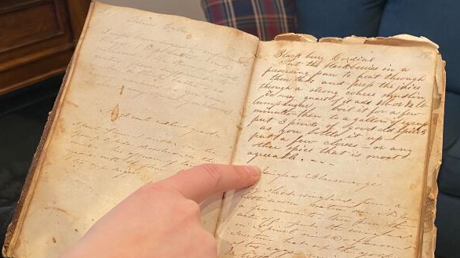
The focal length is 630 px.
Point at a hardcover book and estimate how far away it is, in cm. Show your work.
Location: (277, 125)
Endpoints: (54, 106), (434, 206)
Size in pixels = sqrt((434 - 54)**2 + (206 - 106)**2) = 393 px
Real size ~ 29.0 cm
Depth = focal length * real size / size in pixels = 630 * 29.0 / 393 = 46.5 cm
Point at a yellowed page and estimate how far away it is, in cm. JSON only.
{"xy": [333, 183], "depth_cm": 45.6}
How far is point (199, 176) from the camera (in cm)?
42.8
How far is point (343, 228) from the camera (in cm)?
44.9
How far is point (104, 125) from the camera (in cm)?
47.8
